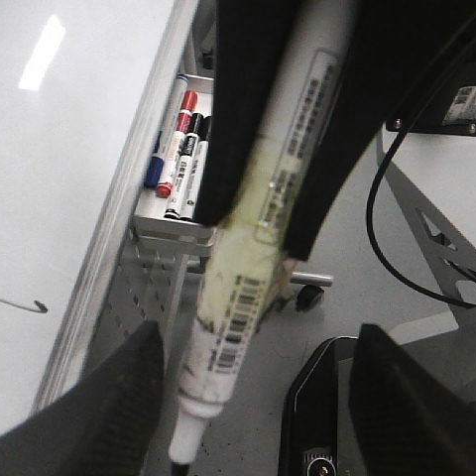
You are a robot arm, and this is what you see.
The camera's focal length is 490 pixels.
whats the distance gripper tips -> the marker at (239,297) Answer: 0.023 metres
